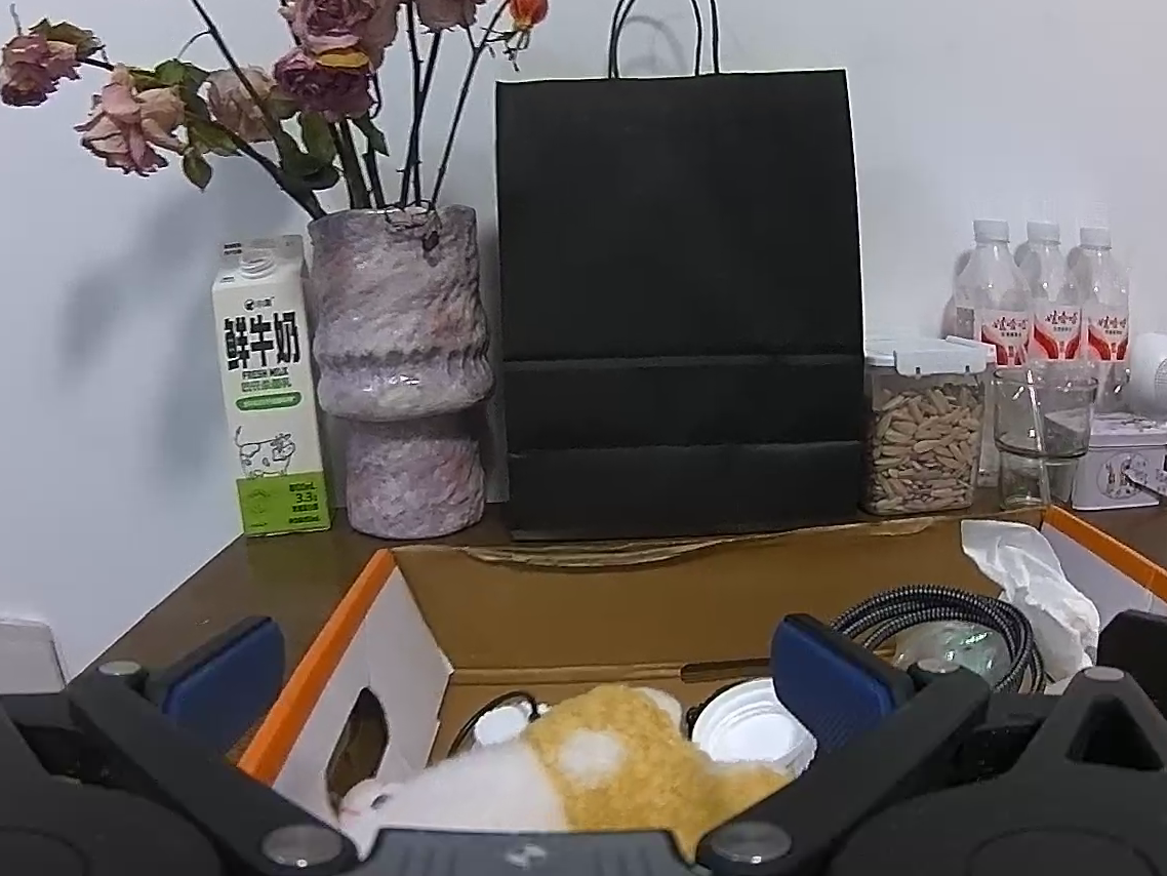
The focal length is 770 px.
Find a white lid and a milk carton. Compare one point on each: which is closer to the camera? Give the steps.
White lid: pixel (920, 354), depth: about 49.4 cm
Milk carton: pixel (270, 405), depth: about 56.3 cm
Comparison: 49.4 < 56.3
Closer to the camera: white lid
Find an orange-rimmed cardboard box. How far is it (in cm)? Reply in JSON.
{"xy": [435, 632], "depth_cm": 34.7}
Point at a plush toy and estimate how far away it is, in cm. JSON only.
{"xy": [606, 757], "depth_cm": 20.4}
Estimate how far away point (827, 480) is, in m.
0.52
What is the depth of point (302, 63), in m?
0.40
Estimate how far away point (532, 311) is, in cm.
52.1
